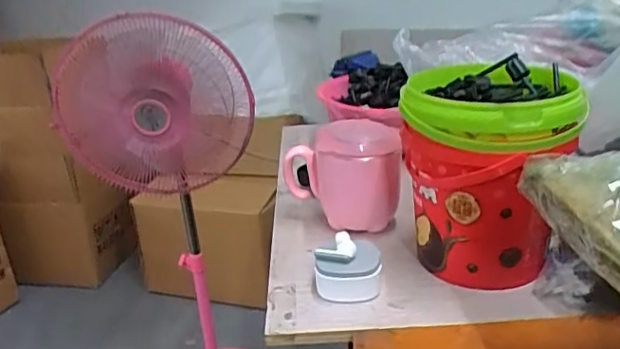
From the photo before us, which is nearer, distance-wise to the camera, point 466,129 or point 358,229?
point 466,129

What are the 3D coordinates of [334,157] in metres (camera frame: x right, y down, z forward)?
(0.022, -0.015, 0.527)

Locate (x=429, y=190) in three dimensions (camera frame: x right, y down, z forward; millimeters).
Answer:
(93, 12, 456)

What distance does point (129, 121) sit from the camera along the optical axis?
1.017 m

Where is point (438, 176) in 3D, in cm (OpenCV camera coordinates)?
(9.6, 0.2, 44.0)

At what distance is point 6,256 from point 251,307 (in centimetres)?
77.4

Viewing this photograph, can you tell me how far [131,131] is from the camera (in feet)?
3.364

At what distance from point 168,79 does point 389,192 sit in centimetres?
58.4

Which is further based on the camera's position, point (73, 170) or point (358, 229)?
point (73, 170)

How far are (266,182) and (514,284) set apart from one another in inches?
46.46

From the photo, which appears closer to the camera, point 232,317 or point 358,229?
point 358,229

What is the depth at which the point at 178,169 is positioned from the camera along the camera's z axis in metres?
1.037

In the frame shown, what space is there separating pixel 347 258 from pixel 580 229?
0.684ft

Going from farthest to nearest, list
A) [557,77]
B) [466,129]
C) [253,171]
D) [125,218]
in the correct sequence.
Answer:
[125,218] → [253,171] → [557,77] → [466,129]

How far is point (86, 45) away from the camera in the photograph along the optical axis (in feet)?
3.310

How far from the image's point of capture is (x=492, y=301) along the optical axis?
17.81 inches

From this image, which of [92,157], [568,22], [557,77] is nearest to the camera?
[557,77]

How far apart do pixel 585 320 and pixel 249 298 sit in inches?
51.64

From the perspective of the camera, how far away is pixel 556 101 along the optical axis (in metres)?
0.408

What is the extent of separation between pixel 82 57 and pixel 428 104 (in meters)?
0.736

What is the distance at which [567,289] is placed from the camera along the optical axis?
1.474 ft

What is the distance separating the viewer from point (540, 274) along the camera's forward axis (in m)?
0.457

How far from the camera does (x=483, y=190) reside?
0.423 m
